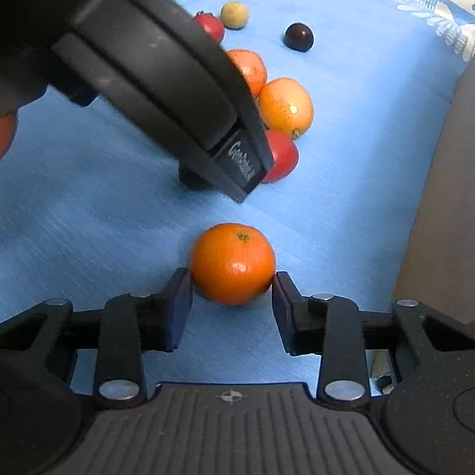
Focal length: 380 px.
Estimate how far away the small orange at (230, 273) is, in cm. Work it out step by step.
Real size ≈ 2.9 cm
Opposite edges: (223, 303), (242, 224)
Size in pixels = √((242 - 223)² + (303 - 224)²) = 81 px
Distance = focal length · real size / size in pixels = 380 · 2.9 / 81 = 13.6 cm
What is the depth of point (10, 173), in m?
0.198
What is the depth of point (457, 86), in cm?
32.6
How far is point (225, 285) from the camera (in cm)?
12.9
